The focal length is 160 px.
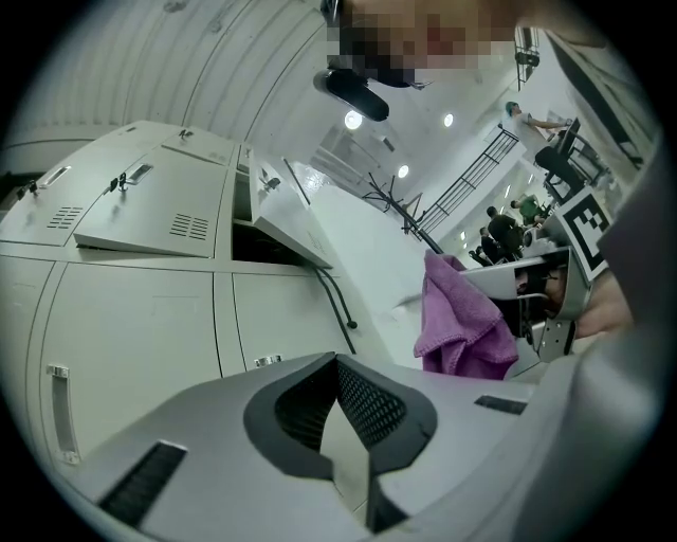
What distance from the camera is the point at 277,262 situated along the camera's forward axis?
34.1cm

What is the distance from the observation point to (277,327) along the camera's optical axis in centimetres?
23.5

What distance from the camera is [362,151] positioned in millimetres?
3796

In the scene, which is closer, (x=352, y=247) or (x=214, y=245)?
(x=214, y=245)

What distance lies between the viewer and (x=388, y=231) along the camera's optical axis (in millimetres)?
624

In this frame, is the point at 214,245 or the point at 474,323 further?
the point at 214,245

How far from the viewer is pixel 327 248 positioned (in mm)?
484

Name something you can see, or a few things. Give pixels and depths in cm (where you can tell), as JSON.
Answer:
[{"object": "cloth", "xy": [461, 317], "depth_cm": 11.1}, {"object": "ajar door", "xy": [159, 206]}]

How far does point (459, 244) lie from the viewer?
4.743 metres

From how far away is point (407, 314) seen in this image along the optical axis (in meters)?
0.339

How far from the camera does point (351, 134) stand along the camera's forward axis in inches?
133.68

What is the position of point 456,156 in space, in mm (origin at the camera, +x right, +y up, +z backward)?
(3845, 3764, -3846)

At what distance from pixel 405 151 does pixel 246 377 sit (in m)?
5.738

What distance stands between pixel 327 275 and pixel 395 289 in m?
0.159

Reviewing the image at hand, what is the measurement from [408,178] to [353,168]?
200.6cm

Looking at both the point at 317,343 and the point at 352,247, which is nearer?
the point at 317,343

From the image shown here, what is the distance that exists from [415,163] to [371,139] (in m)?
1.690

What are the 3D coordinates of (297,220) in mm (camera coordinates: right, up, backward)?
(-106, 129, -392)
